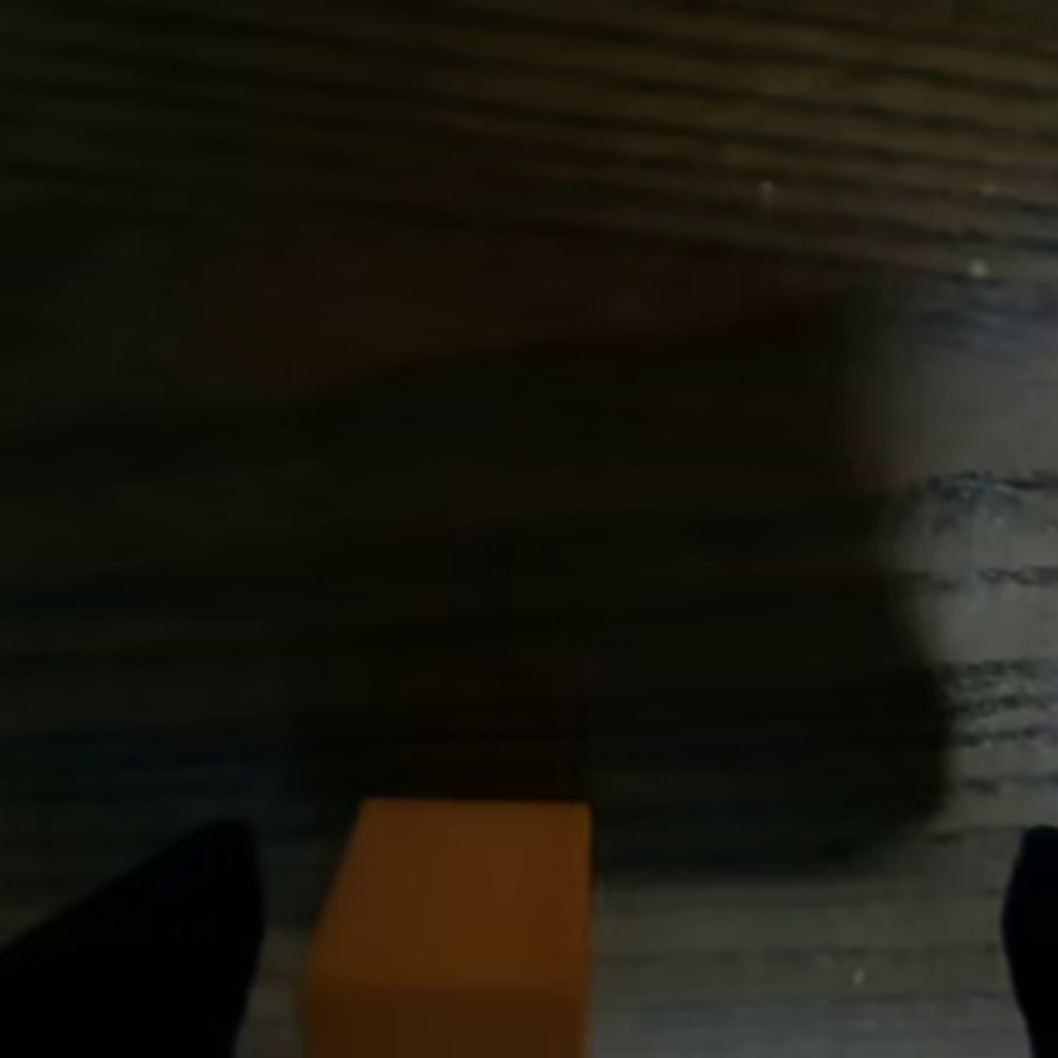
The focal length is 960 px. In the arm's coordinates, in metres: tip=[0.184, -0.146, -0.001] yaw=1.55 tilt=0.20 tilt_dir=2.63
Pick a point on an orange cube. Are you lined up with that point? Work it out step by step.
Orange cube: pixel (451, 927)
Where the gripper would land: (622, 882)
Offset right in the image: about -0.017 m
Offset up in the image: about 0.000 m
Image right, in the arm's axes = (cos(yaw), sin(yaw)) = (cos(1.55), sin(1.55)) = (0.021, 1.000)
Image up, in the arm's axes = (-sin(yaw), cos(yaw)) = (-1.000, 0.021)
Move = offset right * image right + offset up * image up = -0.017 * (0.021, 1.000) + 0.000 * (-1.000, 0.021) = (0.000, -0.017) m
Target = tip + move = (0.184, -0.146) + (0.000, -0.017) = (0.184, -0.163) m
Distance to move = sqrt(0.000^2 + (-0.017)^2) = 0.017 m
Lined up (within 0.02 m)? 0.017 < 0.02, so yes
